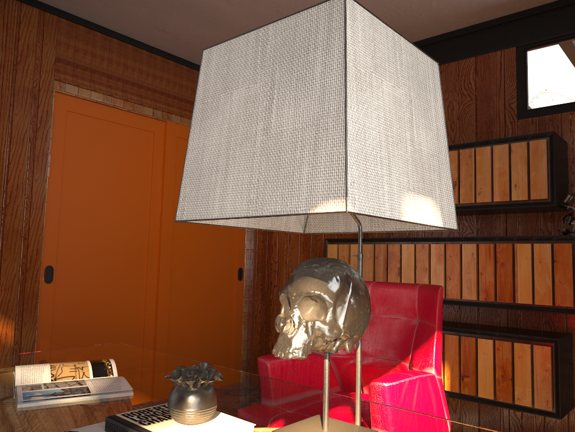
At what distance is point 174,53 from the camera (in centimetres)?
375

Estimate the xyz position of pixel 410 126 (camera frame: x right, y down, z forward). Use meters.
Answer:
(0.18, -0.13, 0.71)

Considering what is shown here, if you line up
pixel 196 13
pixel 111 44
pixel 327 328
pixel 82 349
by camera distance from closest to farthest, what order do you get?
pixel 327 328
pixel 82 349
pixel 196 13
pixel 111 44

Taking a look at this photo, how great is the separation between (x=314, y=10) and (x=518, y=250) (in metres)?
2.35

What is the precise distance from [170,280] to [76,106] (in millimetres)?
1394

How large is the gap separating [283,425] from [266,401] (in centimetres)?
21

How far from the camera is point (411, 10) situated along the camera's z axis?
3.03 m

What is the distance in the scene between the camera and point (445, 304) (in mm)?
2874

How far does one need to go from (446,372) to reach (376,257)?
0.78m

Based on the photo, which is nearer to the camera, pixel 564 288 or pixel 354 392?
pixel 354 392

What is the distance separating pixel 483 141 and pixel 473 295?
2.84 feet

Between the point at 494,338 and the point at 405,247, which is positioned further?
the point at 405,247

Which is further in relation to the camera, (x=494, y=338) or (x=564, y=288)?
(x=494, y=338)

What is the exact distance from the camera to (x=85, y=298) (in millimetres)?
3259

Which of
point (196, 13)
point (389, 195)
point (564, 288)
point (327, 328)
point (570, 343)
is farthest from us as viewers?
point (196, 13)

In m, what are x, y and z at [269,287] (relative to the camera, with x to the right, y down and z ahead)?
(-0.15, 0.60, 4.17)

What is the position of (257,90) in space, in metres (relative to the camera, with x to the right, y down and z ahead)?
(-0.04, -0.17, 0.69)

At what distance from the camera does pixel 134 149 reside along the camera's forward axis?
3.58m

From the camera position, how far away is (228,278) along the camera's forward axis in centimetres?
418

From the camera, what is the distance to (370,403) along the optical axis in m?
1.44

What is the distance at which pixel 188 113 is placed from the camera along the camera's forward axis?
3.89m

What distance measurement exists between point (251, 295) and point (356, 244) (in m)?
1.37

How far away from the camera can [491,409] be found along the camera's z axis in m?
2.94
